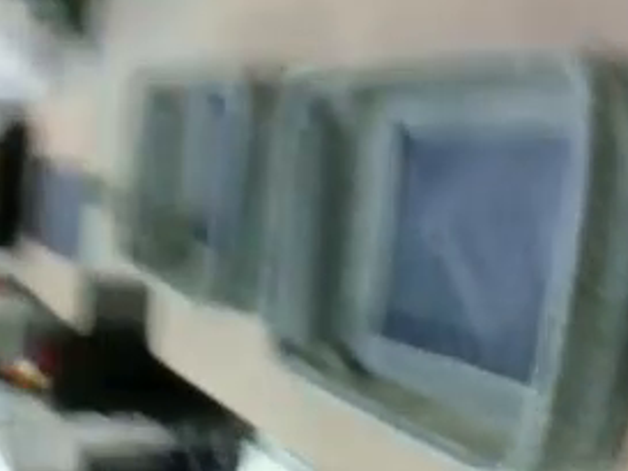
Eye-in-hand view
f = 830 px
Q: How far off is the baskets located at column 567, row 417 from whoever took this picture?
1. 39.8 centimeters
2. 66.5 centimeters
3. 110.9 centimeters
A: 1
Q: Less than 100 centimeters from the camera: is that where the point at column 263, row 228 is?
1. No
2. Yes
A: 2
Q: From the baskets located at column 567, row 417, how far is the point at column 72, row 283?
1. 79.6 centimeters
2. 173.6 centimeters
3. 378.7 centimeters
A: 2
Q: What is the depth value of the point at column 49, row 175?
1. 224.9 centimeters
2. 383.5 centimeters
A: 1
Q: Depth to the point at column 300, row 173, please.
1. 38.9 centimeters
2. 61.8 centimeters
3. 15.5 centimeters
4. 24.5 centimeters
A: 2
Q: Looking from the camera, how much further away is the point at column 445, row 8 than the point at column 564, row 341?
1. 21.6 centimeters
2. 45.7 centimeters
A: 1
Q: Camera-to-point at column 463, row 217 range?
1. 55.7 centimeters
2. 298.7 centimeters
3. 170.7 centimeters
4. 97.5 centimeters
A: 1
Q: Not the pixel distance, the real one: how far is the point at column 49, row 175 from the point at column 263, row 228?
1. 253.7 centimeters
2. 169.1 centimeters
A: 2
